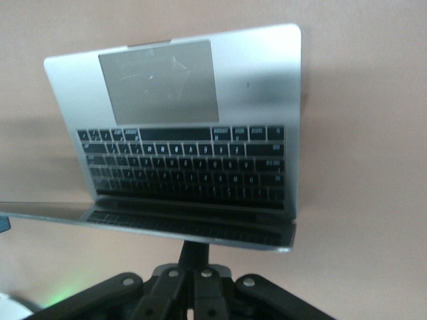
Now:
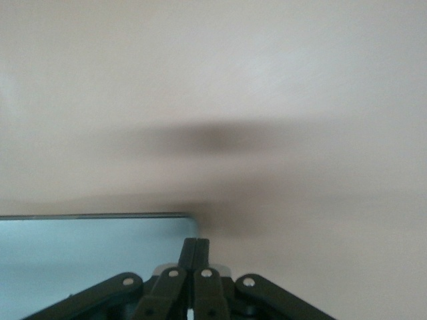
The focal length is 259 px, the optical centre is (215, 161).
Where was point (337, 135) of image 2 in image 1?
out of view
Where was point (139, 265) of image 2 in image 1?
[232, 90]
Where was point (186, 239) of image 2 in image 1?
on the gripper
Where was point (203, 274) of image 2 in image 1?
on the gripper
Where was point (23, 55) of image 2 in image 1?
out of view
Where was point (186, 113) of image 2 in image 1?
out of view
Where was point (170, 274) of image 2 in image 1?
on the gripper
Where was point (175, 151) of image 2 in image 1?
out of view
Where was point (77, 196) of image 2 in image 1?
[168, 18]
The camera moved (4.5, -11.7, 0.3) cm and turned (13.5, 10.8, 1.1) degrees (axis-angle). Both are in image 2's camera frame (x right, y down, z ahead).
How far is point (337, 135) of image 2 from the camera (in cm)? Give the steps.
In image 1: out of view, so can't triangulate
Depth by eye ≈ 23.0 cm
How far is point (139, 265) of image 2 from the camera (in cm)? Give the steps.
In image 1: (232, 90)
Lens distortion: small
Corrected for the turn = (232, 90) rotated by (-13.5, -10.8, -1.1) degrees = (182, 153)
Disparity in y = 153 − 265 = -112 px
Pixels from centre = 153 − 161 = -8 px
Depth = (focal length × move down − pixels from centre × move ahead) / disparity = (259 × (-11.7) − (-8) × 0.3) / (-112) = (-3030.3 − (-2.4)) / (-112) = -3027.9 / (-112) = 27.0 cm
